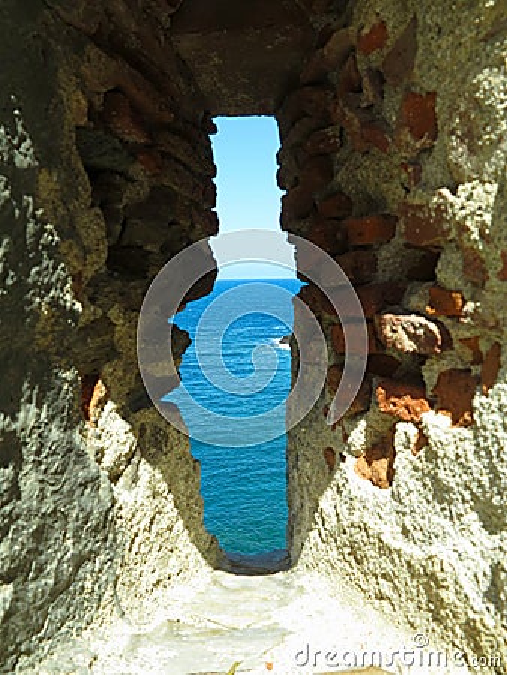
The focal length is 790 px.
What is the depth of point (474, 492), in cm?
141.6
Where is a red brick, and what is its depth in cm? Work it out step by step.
Position in the image: (401, 56)
Edge pixels: (392, 83), (414, 18)
Size in the image = √((414 - 392)² + (83 - 18)²) = 69 px
Actual size ≈ 13.3 cm
Distance from the camera = focal length × actual size / size in the image = 790 × 13.3 / 69 = 152.3 cm
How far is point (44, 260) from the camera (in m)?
1.466
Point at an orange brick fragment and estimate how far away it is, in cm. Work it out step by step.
Position in the image: (456, 395)
Edge pixels: (452, 368), (461, 425)
Size in the image = √((461 - 452)² + (425 - 368)²) = 58 px
Actual size ≈ 10.9 cm
Distance from the camera = focal length × actual size / size in the image = 790 × 10.9 / 58 = 148.5 cm
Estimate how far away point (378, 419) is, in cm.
171.5
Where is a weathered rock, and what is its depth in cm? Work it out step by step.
Position in the image: (408, 333)
Edge pixels: (375, 323), (441, 342)
Size in the image = √((441 - 375)² + (342 - 323)²) = 69 px
Actual size ≈ 13.9 cm
Distance from the camera = focal length × actual size / size in the image = 790 × 13.9 / 69 = 159.1 cm
